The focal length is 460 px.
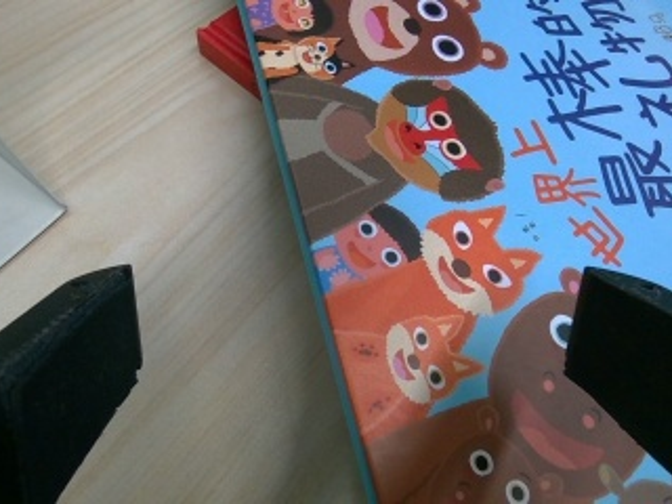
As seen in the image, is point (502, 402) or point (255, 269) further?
point (255, 269)

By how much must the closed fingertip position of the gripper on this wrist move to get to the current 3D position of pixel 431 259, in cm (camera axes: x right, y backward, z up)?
(1.9, -0.1, 0.5)

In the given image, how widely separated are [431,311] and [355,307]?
17 mm

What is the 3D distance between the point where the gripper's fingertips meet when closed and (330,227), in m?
0.015

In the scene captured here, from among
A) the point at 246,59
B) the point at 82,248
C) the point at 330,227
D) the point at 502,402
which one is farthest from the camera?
the point at 246,59

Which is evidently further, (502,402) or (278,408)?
(278,408)

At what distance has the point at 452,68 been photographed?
15.3 cm

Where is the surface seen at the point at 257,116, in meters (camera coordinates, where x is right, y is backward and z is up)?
(-0.030, -0.173, 0.052)

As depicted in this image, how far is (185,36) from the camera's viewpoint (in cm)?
18.2

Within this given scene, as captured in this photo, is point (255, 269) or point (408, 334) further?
point (255, 269)

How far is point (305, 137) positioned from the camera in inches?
4.67

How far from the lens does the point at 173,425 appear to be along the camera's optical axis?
12.7cm

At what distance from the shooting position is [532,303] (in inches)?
4.22

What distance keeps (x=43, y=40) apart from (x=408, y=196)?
0.157 m

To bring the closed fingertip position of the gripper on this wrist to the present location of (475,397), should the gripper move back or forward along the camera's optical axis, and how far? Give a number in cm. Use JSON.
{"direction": "back", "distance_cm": 1.7}

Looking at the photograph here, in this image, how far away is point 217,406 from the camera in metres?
0.131

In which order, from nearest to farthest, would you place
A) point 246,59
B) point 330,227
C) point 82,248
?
1. point 330,227
2. point 82,248
3. point 246,59

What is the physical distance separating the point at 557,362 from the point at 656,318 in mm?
32

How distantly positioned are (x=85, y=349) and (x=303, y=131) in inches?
3.01

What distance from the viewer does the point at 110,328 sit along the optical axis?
0.244 feet

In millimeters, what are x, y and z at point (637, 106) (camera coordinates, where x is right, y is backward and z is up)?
(104, -161, 50)

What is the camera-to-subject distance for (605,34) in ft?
0.572

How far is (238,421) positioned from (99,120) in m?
0.116

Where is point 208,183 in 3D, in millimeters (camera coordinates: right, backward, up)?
(-45, -158, 24)

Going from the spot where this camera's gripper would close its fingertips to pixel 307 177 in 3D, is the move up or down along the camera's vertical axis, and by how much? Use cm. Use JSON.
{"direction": "up", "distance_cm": 2.5}

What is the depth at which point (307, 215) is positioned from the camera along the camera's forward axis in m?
0.118

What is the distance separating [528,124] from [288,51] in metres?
0.080
